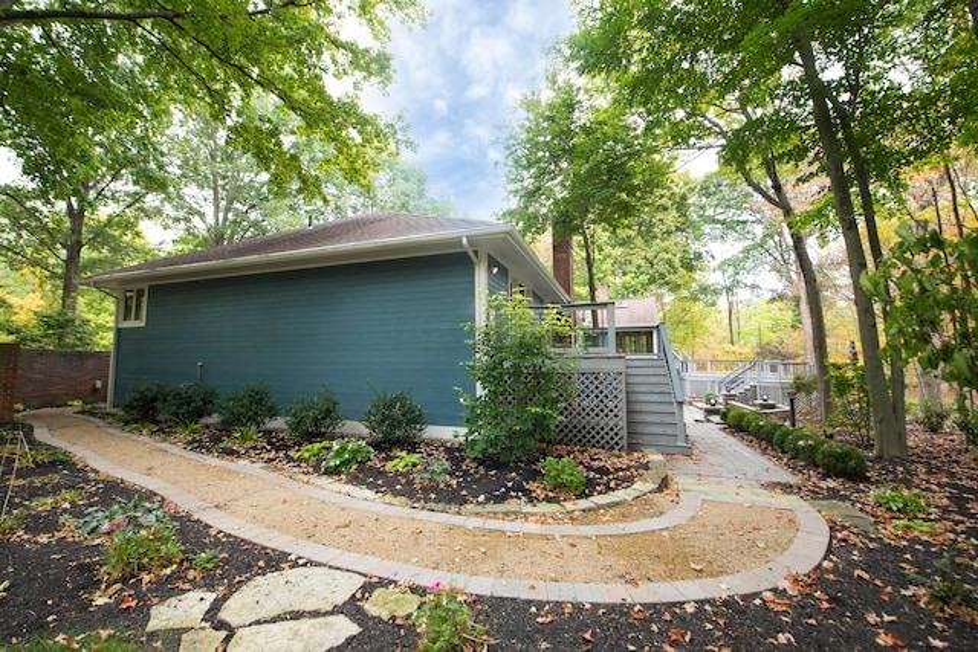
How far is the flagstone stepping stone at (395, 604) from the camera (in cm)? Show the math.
Edge pixels: (362, 603), (420, 603)
Actual span ~ 32.6 cm
Apparent span = 420 - 362 = 58 px
Focal length ~ 380 px
Depth = focal length * actual span / apparent span = 380 * 32.6 / 58 = 213.6 cm
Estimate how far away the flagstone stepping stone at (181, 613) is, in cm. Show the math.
Edge pixels: (145, 630), (216, 593)
Actual span ~ 42.3 cm
Apparent span = sqrt((216 - 145)**2 + (630 - 593)**2) = 80 px
Depth = focal length * actual span / apparent span = 380 * 42.3 / 80 = 200.9 cm
